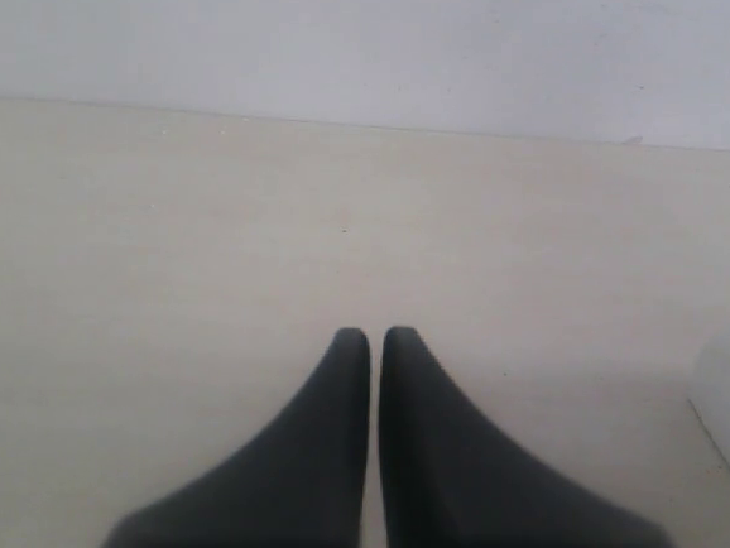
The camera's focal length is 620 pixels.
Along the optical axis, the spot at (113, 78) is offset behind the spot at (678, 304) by 18 centimetres.
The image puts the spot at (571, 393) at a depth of 39 centimetres.
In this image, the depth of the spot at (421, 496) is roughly 7 centimetres.
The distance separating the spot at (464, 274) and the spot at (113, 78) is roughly 43 centimetres.
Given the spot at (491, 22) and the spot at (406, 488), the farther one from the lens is the spot at (491, 22).
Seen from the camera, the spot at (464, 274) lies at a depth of 48 centimetres.
